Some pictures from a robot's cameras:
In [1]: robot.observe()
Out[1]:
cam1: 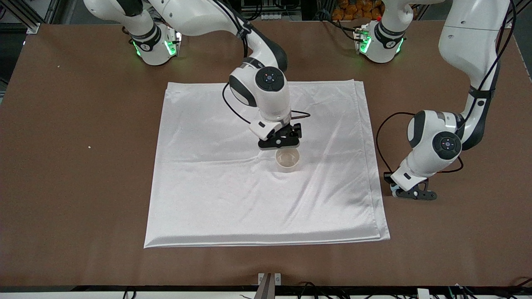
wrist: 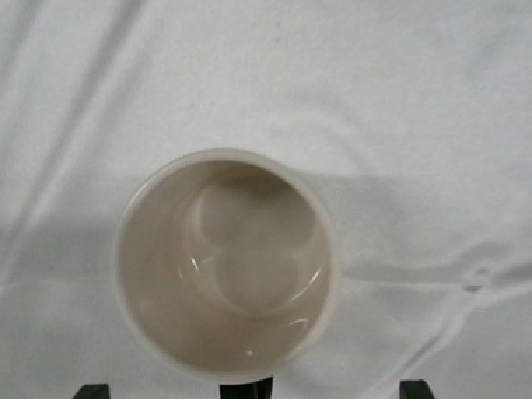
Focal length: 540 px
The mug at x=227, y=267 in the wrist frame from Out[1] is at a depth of 30.3 centimetres.
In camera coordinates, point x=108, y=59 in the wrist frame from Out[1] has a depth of 31.4 centimetres.
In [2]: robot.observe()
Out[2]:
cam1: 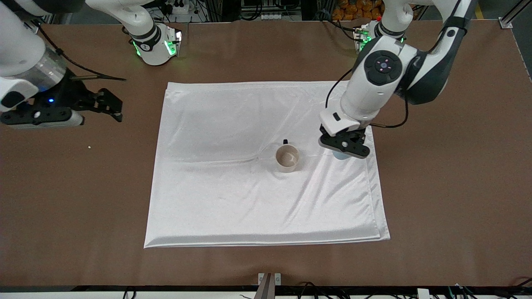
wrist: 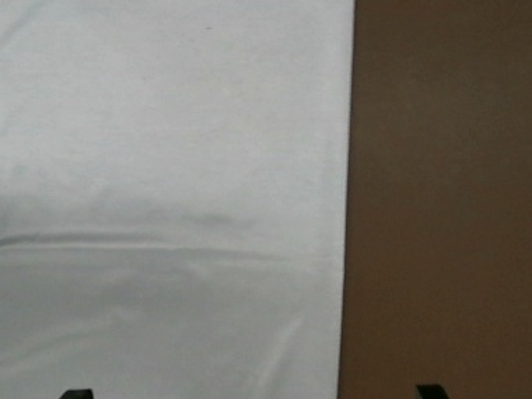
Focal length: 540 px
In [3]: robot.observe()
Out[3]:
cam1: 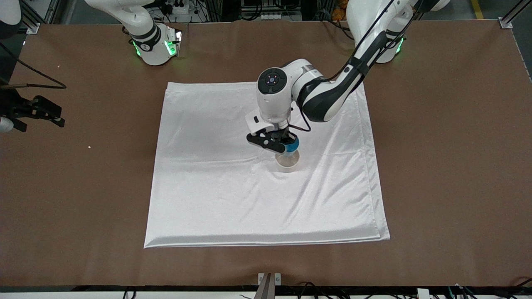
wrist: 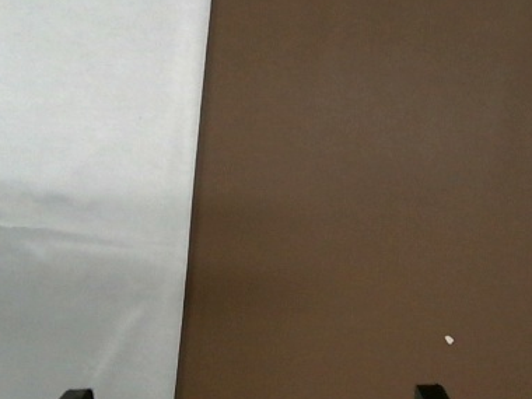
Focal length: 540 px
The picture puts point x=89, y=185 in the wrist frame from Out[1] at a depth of 31.9 centimetres.
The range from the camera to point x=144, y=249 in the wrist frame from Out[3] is 58.8 centimetres.
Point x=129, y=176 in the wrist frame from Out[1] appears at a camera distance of 31.4 centimetres.
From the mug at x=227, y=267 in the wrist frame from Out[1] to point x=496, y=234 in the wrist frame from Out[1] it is 14.7 centimetres.
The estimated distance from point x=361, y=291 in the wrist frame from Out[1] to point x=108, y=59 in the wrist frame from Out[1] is 19.4 centimetres.
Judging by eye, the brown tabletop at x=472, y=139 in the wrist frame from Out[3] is 56.5 centimetres from the camera.
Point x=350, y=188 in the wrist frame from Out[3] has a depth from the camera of 57.5 centimetres.
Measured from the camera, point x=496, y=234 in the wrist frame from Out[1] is 28.3 centimetres away.
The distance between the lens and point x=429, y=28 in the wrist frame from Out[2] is 58.6 centimetres.
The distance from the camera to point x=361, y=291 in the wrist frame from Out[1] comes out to 29.6 centimetres.
